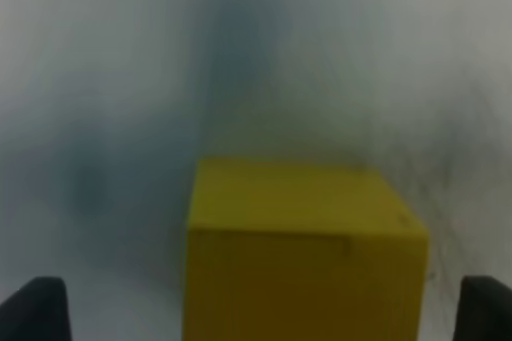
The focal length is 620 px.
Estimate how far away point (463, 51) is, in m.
0.153
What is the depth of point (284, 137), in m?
0.158
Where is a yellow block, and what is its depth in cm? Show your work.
Location: (306, 256)
Edge pixels: (187, 272), (422, 284)
Apparent size = sqrt((422 - 187)**2 + (284 - 272)**2) = 235 px
Physical size ~ 4.3 cm
Distance = focal length * physical size / apparent size = 620 * 4.3 / 235 = 11.3 cm
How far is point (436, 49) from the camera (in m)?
0.153
